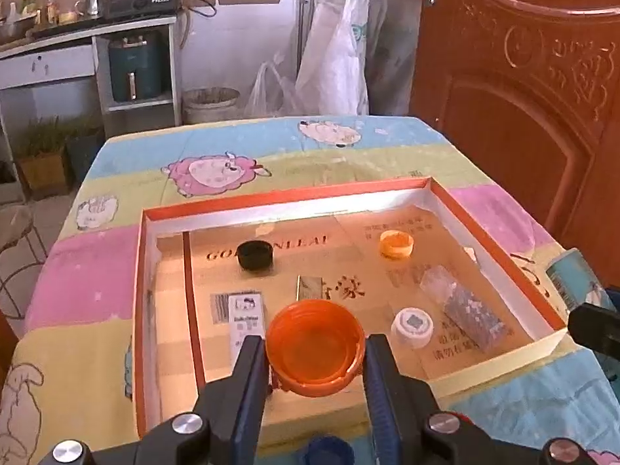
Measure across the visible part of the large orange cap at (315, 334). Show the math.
Real span ≈ 3.1 cm
Endpoints: (315, 299), (315, 397)
Span in pixels = 397 − 299 = 98 px
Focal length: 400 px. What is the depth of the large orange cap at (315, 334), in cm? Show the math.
Distance from the camera = focal length × real span ÷ span in pixels = 400 × 3.1 ÷ 98 = 12.7 cm
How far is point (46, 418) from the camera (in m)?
0.20
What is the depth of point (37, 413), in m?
0.20
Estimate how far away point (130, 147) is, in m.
0.54
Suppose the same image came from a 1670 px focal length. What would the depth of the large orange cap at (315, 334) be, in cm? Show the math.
Distance from the camera = focal length × real span ÷ span in pixels = 1670 × 3.1 ÷ 98 = 52.8 cm
